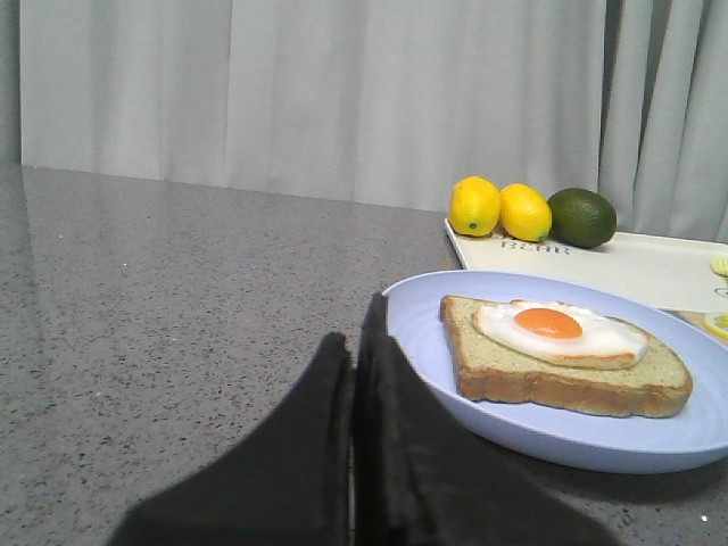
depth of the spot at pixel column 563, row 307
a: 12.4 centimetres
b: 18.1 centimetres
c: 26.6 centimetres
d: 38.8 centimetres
d
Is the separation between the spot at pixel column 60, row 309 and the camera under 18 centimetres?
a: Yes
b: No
b
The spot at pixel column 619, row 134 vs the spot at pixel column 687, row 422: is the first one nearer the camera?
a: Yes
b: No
b
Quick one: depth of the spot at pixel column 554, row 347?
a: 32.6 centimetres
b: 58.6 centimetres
a
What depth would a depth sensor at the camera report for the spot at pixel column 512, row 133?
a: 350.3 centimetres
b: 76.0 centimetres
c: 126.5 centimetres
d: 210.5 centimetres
b
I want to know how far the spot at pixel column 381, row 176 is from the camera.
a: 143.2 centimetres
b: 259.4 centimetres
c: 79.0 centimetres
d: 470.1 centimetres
c
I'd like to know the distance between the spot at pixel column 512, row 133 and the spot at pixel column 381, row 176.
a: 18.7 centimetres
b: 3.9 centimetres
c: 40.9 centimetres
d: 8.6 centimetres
a
